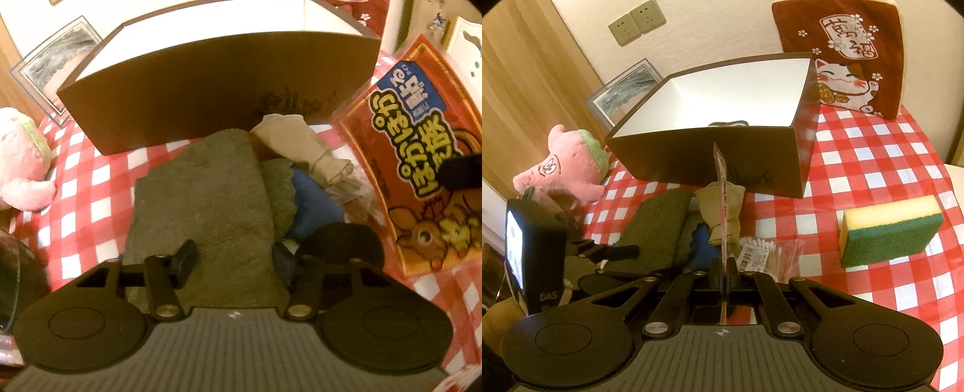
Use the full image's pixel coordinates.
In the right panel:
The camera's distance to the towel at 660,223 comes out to 305 mm.
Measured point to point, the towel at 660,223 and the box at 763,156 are 165 mm apart.
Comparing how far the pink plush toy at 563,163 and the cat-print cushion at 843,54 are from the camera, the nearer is the cat-print cushion.
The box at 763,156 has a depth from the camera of 253 mm.
